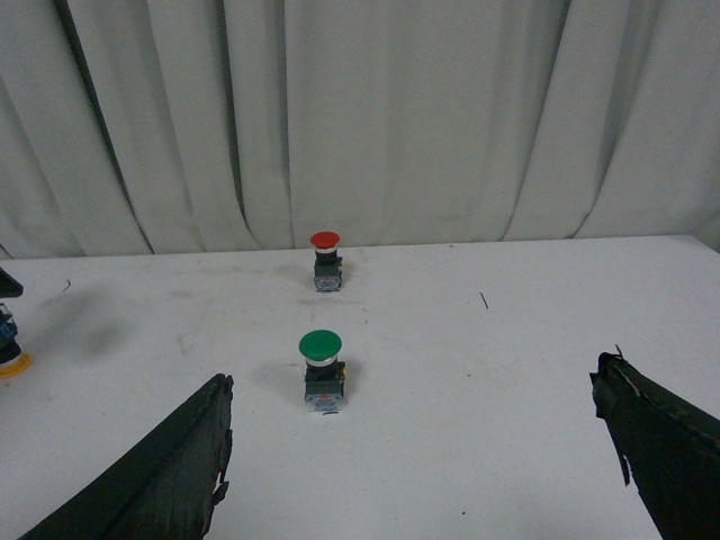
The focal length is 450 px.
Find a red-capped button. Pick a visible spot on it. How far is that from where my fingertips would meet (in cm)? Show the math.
Where the fingertips would meet: pixel (396, 376), depth: about 10.0 cm
Red-capped button: pixel (323, 241), depth: about 57.7 cm
Ahead = object depth - fingertip depth = 57.7 - 10.0 = 47.7 cm
Right of the fingertips: about -5.6 cm
Down from the fingertips: about -6.6 cm
Total distance = sqrt(ahead^2 + right^2 + down^2) = sqrt(47.7^2 + (-5.6)^2 + (-6.6)^2) = 48.5 cm
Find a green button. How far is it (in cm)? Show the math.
Location: (321, 345)
Edges: (299, 345), (341, 345)
Apparent span = 341 - 299 = 42 px
Physical span: about 3.7 cm
Distance = focal length * physical span / apparent span = 450 * 3.7 / 42 = 39.6 cm
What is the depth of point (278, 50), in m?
0.539
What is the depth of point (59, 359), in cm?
50.7
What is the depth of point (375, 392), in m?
0.451
